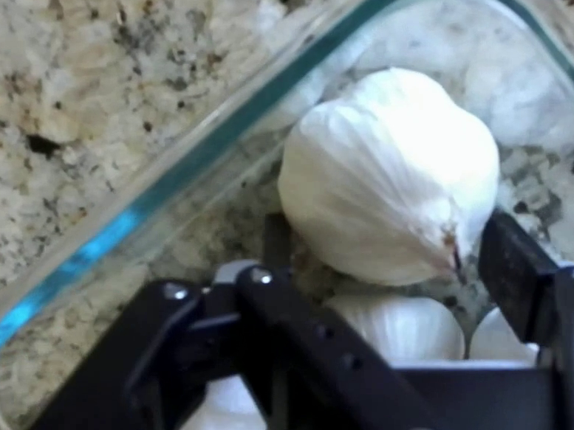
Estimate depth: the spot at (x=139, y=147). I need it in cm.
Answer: 18 cm, roughly.
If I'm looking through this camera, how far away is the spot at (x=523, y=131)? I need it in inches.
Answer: I'd say 7 in.
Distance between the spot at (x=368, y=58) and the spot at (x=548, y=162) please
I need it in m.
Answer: Around 0.07 m.
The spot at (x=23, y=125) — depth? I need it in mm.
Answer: 175 mm.
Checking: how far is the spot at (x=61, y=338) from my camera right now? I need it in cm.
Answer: 19 cm or so.
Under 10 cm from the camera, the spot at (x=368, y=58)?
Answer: no
